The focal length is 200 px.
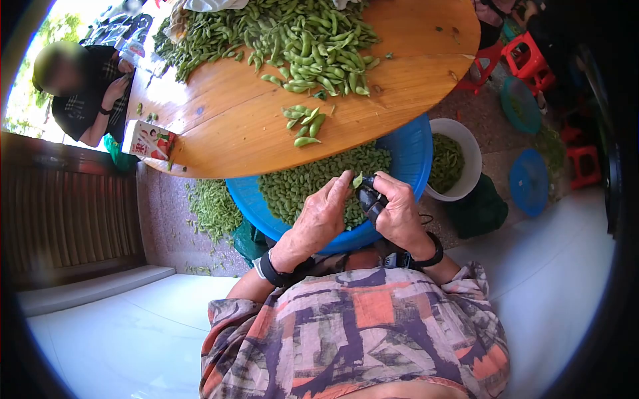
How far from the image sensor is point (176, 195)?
125.6 cm

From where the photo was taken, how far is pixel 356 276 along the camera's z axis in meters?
0.280

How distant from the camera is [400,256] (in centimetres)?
30.7

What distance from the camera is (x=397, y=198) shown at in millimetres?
250

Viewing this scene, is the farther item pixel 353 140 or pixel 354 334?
pixel 353 140

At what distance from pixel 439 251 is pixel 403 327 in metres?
0.137

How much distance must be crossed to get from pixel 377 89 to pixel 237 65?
0.268m

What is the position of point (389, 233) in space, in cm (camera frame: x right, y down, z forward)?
(10.9, 6.1, 25.6)

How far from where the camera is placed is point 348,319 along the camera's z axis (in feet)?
0.726

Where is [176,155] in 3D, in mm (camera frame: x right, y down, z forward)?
(-272, -67, 352)

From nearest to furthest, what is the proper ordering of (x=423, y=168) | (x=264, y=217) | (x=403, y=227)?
(x=403, y=227) < (x=423, y=168) < (x=264, y=217)

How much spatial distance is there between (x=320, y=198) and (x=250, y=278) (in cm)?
18.9

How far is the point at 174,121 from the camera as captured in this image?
359mm

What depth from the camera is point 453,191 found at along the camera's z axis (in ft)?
2.385

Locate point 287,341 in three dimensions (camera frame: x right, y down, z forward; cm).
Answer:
(-2.6, 19.1, 20.0)

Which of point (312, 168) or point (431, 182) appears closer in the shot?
point (312, 168)

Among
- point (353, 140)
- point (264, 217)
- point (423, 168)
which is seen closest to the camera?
point (353, 140)

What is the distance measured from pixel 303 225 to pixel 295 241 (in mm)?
30

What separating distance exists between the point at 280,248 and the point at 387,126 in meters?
0.251

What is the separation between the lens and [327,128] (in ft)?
0.979

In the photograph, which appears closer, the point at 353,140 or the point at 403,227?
the point at 403,227

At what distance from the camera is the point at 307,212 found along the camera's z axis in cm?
28.5

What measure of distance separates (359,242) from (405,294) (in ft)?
0.470
